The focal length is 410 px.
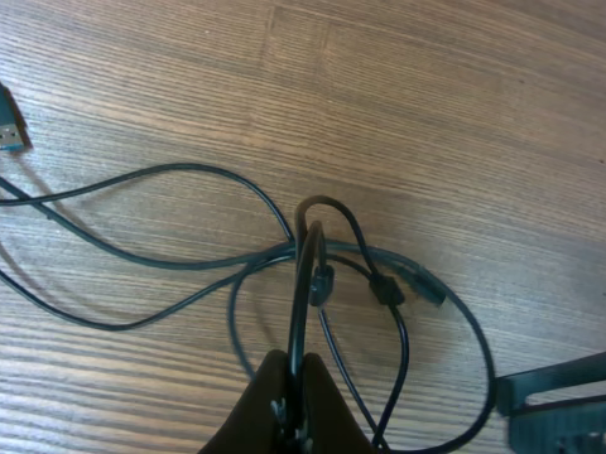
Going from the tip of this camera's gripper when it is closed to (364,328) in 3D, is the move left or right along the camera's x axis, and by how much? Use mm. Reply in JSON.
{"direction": "right", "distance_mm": 42}

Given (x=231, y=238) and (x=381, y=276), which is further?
(x=381, y=276)

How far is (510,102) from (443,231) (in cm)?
11.1

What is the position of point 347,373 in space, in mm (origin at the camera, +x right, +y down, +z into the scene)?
(29, 96, 267)

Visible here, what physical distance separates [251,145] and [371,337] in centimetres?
14.7

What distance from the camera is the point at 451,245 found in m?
0.287

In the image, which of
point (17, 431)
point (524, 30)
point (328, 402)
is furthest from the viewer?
point (524, 30)

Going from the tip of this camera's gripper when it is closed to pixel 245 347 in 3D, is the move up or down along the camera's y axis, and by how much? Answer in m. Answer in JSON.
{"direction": "down", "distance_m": 0.041}

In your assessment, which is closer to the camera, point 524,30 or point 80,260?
point 80,260

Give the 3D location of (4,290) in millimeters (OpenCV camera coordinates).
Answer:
(-167, 36, 224)

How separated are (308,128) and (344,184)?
4.4cm

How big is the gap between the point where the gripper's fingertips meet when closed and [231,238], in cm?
16.6

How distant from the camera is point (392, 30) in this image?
28.3 cm

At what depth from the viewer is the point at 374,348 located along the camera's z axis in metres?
0.272

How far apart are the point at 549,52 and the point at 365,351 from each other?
0.264 metres

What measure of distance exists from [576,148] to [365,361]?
0.751 feet

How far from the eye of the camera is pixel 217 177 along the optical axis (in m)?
0.253

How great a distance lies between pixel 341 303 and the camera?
26.7 centimetres

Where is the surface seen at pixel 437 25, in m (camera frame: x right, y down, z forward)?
(0.096, -0.143, 0.291)

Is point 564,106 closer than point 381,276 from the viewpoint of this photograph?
No

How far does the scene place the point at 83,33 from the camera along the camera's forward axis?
0.784 ft

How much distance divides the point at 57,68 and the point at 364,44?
0.192 meters

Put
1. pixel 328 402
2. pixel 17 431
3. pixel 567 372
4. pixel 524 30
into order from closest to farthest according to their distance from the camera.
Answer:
pixel 328 402 < pixel 567 372 < pixel 17 431 < pixel 524 30

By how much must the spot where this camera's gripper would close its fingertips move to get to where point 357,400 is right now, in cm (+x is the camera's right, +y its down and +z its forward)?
(3.8, 8.0, 17.3)

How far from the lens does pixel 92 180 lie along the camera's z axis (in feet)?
0.777

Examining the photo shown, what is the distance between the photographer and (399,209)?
27.9 cm

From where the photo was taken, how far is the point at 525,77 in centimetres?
30.6
